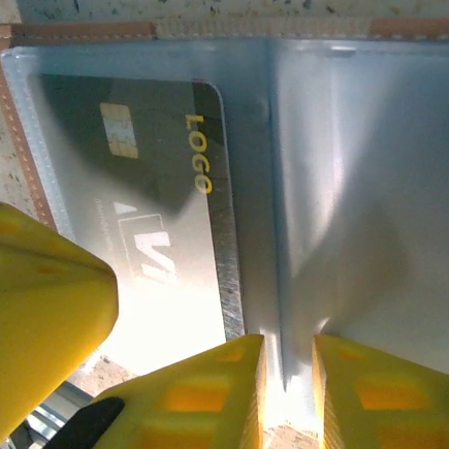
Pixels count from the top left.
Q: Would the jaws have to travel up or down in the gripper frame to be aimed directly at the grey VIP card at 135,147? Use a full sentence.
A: In the gripper frame, pointing straight at the grey VIP card at 135,147 requires the gripper to move up.
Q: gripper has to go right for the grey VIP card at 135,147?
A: No.
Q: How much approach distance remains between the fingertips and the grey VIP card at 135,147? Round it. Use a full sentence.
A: Along the gripper's pointing direction, the grey VIP card at 135,147 lies ahead of the fingertips by 2 centimeters.
